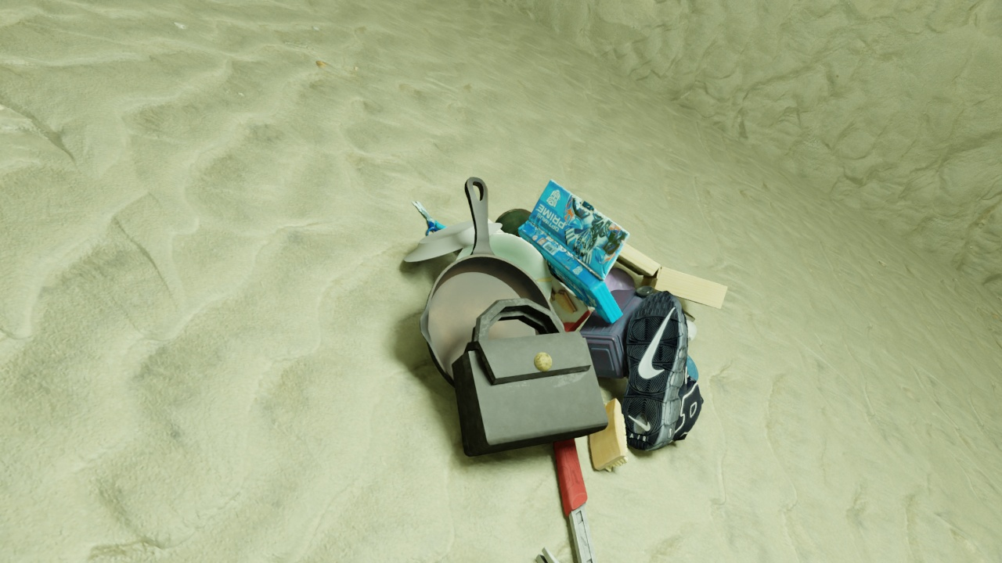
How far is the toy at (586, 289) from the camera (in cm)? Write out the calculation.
Opposite edges: (549, 263), (618, 317)
True span across the line of sight ≈ 16.7 cm
Span in the image = √((618 − 549)² + (317 − 263)²) = 88 px
Focal length ≈ 720 px
Depth = focal length × true span / span in the image = 720 × 16.7 / 88 = 136.6 cm
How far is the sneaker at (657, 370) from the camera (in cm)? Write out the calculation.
Opposite edges: (646, 297), (668, 445)
True span across the line of sight ≈ 23.8 cm
Span in the image = √((668 − 646)² + (445 − 297)²) = 150 px
Depth = focal length × true span / span in the image = 720 × 23.8 / 150 = 114.2 cm
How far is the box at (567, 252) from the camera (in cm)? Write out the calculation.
Opposite edges: (519, 227), (622, 314)
True span across the line of sight ≈ 22.5 cm
Span in the image = √((622 − 519)² + (314 − 227)²) = 135 px
Depth = focal length × true span / span in the image = 720 × 22.5 / 135 = 120.0 cm
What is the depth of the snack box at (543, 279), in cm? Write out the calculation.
Opposite edges: (496, 230), (583, 324)
True span across the line of sight ≈ 22.5 cm
Span in the image = √((583 − 496)² + (324 − 230)²) = 128 px
Depth = focal length × true span / span in the image = 720 × 22.5 / 128 = 126.6 cm
